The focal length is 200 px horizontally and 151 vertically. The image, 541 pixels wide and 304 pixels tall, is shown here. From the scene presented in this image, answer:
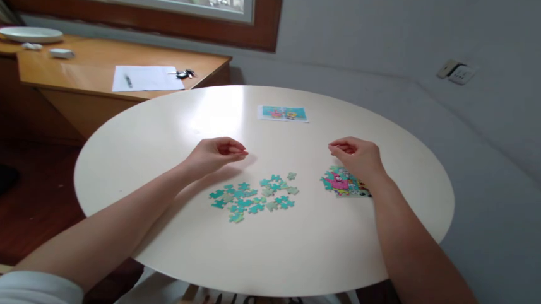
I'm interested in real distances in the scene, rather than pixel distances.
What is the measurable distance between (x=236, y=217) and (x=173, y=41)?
4.706 feet

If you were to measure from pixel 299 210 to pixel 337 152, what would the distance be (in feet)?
0.476

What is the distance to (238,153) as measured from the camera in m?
0.372

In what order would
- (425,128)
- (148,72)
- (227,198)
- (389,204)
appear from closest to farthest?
(389,204) → (227,198) → (148,72) → (425,128)

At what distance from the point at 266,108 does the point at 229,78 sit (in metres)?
0.788

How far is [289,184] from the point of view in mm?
365

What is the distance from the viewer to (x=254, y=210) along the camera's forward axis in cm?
30.8

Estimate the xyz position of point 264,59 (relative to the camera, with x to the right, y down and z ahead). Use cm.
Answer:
(-3.4, -70.9, 123.9)

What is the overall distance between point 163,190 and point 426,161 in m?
0.550

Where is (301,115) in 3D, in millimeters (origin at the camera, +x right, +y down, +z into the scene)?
(91, -140, 606)

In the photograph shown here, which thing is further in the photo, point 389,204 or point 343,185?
point 343,185

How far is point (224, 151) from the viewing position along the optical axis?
14.44 inches

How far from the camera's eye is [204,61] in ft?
3.456

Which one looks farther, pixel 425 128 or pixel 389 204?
pixel 425 128

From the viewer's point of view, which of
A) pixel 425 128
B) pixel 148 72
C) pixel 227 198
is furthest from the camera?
pixel 425 128

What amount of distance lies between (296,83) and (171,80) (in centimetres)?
73.6

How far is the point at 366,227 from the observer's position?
297 mm

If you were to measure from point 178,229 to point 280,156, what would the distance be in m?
0.250

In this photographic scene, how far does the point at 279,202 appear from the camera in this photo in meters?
0.326

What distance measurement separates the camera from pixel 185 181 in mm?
298

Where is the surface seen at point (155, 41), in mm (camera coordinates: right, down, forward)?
(-640, -812, 1229)

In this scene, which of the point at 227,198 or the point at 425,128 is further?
the point at 425,128

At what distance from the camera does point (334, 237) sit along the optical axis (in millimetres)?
275
